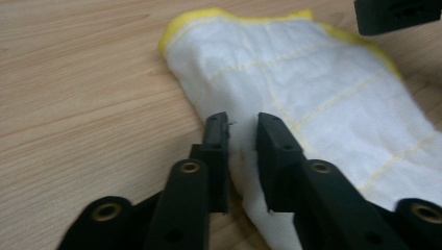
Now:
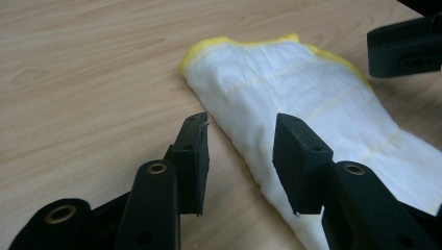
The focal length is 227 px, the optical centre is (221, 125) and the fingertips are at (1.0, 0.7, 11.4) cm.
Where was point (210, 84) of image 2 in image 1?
[192, 68]
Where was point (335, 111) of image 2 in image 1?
[349, 105]
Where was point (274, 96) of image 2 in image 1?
[273, 84]
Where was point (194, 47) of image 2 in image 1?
[175, 21]
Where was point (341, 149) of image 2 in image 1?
[352, 153]
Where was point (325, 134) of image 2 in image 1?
[334, 134]
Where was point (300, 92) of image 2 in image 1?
[307, 80]
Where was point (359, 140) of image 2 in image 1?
[378, 142]
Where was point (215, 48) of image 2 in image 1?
[201, 22]
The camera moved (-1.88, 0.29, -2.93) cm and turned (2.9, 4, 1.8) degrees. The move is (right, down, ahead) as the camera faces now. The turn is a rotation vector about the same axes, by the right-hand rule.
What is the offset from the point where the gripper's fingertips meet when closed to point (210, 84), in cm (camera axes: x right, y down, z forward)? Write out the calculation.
In image 1: (192, 68)
Lens distortion: small
With the camera's turn undone = (192, 68) rotated by (-2.9, -4, -1.8) degrees = (175, 81)
Parallax in x = 175 - 210 = -35 px
Pixels from centre = 175 - 221 = -46 px
Depth = (focal length × move right - pixels from centre × move ahead) / parallax = (227 × (-1.88) - (-46) × (-2.93)) / (-35) = (-426.76 - 134.78) / (-35) = -561.54 / (-35) = 16.0 cm
Right of the camera = (x - centre x) × depth / focal length = (210 - 221) × 16.0 / 227 = -0.8 cm
Down from the camera = (y - centre y) × depth / focal length = (84 - 125) × 16.0 / 227 = -2.9 cm
Offset = (right, down, depth) - fingertips = (-0.8, -2.9, 16.0) - (1.0, 0.7, 11.4) = (-1.8, -3.6, 4.6) cm
Between the fingers? no
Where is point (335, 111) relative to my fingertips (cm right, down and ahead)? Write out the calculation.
In image 1: (349, 105)
Lens distortion: small
With the camera's turn undone = (349, 105) rotated by (-2.9, -4, -1.8) degrees = (328, 113)
Parallax in x = 328 - 335 = -7 px, too small to triangulate
Depth by eye ≈ 16.7 cm
Right of the camera = (x - centre x) × depth / focal length = (335 - 221) × 16.7 / 227 = 8.4 cm
Down from the camera = (y - centre y) × depth / focal length = (111 - 125) × 16.7 / 227 = -1.0 cm
Offset = (right, down, depth) - fingertips = (8.4, -1.0, 16.7) - (1.0, 0.7, 11.4) = (7.4, -1.7, 5.3) cm
Between the fingers? no
